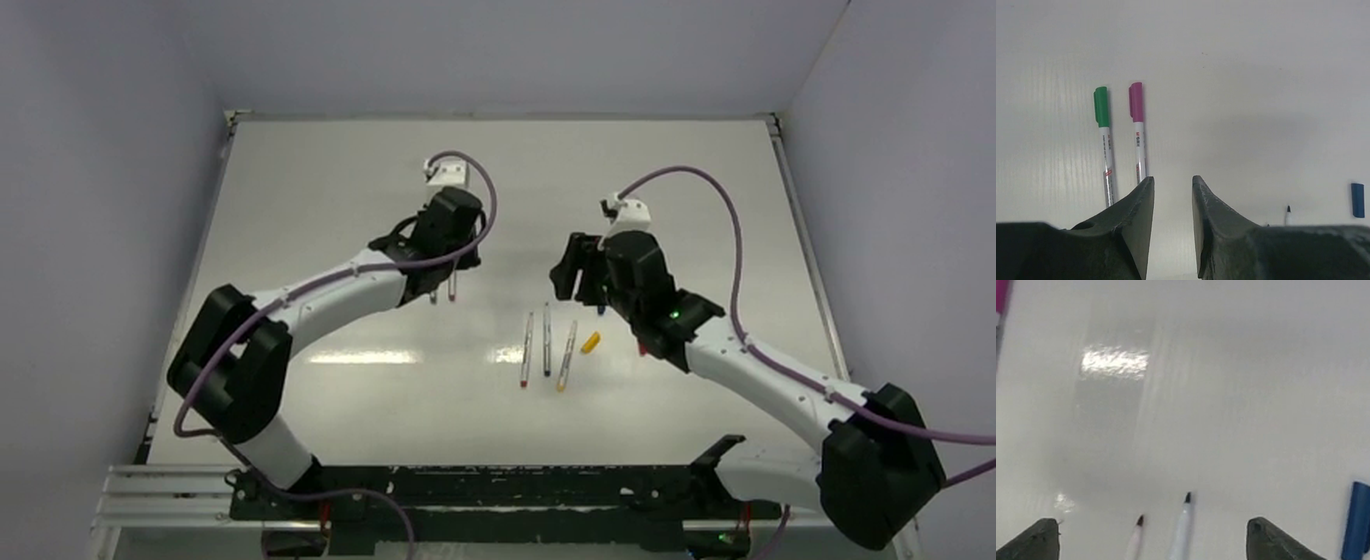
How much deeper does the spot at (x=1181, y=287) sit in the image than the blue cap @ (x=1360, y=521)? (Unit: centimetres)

The extra depth of the spot at (x=1181, y=287) over the blue cap @ (x=1360, y=521) is 6.7 centimetres.

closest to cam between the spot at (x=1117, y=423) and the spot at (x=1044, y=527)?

Looking at the spot at (x=1117, y=423) and the spot at (x=1044, y=527), what sits nearer the lens is the spot at (x=1044, y=527).

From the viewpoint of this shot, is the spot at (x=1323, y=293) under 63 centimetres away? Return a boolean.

True

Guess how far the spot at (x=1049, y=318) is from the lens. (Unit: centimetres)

In this image, the depth of the spot at (x=1049, y=318) is roughly 33.3 centimetres.

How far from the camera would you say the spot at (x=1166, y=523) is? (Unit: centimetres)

The spot at (x=1166, y=523) appears at a camera distance of 27.8 centimetres.

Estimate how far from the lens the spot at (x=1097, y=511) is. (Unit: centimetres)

From the viewpoint of this photo, the spot at (x=1097, y=511) is 29.2 centimetres away.

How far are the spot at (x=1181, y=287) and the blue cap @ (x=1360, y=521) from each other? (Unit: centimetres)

The direct distance between the spot at (x=1181, y=287) and the blue cap @ (x=1360, y=521) works out to 17.6 centimetres.

